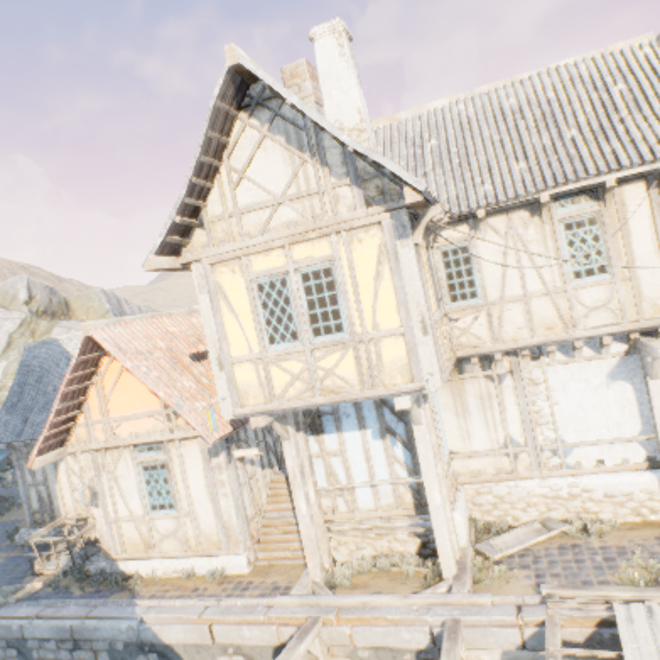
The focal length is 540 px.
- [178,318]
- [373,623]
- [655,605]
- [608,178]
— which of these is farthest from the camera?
[178,318]

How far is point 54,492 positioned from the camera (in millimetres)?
17093

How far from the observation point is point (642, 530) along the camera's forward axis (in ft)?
37.0

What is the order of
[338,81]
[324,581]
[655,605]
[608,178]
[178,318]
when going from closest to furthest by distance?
[655,605]
[608,178]
[324,581]
[338,81]
[178,318]

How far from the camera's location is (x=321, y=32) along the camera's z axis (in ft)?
42.6

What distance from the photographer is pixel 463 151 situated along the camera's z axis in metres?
12.2

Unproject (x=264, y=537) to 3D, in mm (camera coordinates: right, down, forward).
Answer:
(-1643, 5046, 13292)

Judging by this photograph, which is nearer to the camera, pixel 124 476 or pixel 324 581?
pixel 324 581

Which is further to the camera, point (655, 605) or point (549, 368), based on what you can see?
point (549, 368)

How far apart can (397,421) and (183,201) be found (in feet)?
20.2

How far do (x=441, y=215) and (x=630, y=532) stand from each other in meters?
7.50

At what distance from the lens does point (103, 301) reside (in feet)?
149

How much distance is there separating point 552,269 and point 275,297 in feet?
18.9

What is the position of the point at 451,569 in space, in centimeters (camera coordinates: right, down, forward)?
(225, 448, 1042)

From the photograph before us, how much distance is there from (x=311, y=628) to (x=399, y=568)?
2495 mm

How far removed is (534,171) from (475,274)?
2.35 m

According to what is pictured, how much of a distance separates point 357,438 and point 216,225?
17.7 feet

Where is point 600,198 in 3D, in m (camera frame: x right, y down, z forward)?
(5.27, -2.61, 10.82)

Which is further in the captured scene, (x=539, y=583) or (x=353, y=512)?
(x=353, y=512)

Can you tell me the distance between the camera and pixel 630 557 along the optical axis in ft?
34.2

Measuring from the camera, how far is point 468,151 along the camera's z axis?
12.1 meters

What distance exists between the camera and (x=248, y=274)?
9.70m

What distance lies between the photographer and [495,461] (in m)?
12.6
